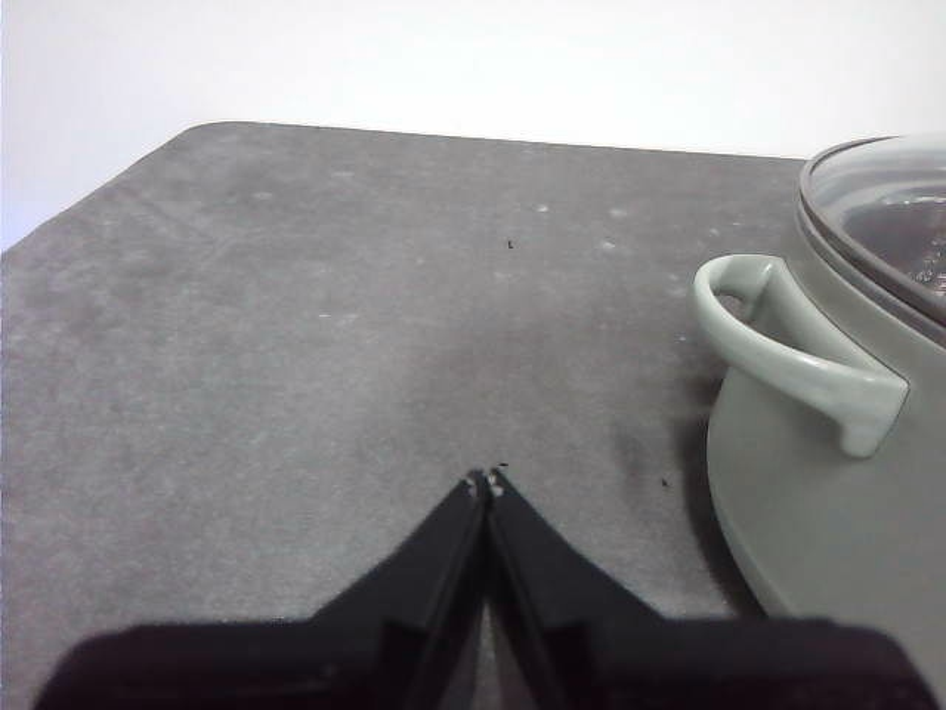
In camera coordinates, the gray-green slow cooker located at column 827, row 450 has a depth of 19.7 cm.
